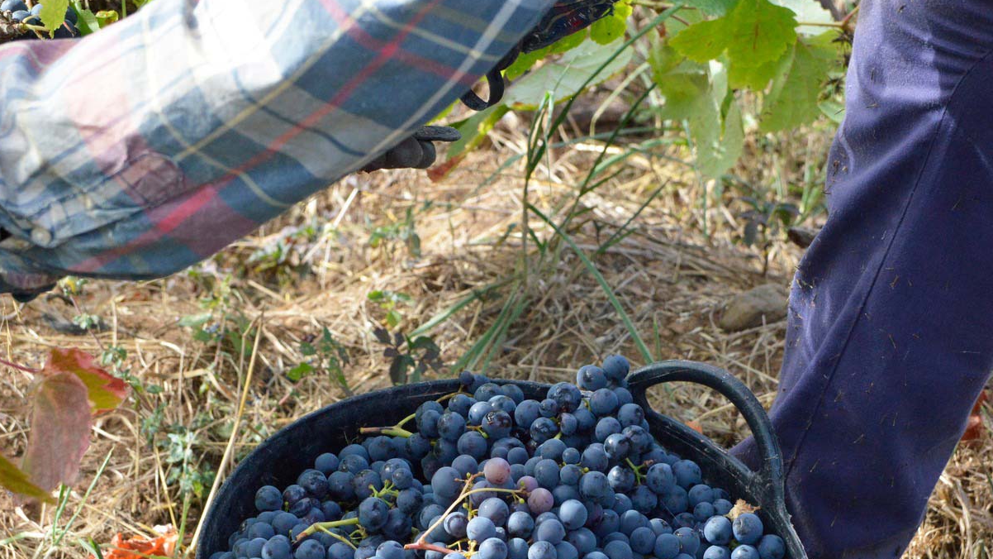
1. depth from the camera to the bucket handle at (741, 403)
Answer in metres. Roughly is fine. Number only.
1.12
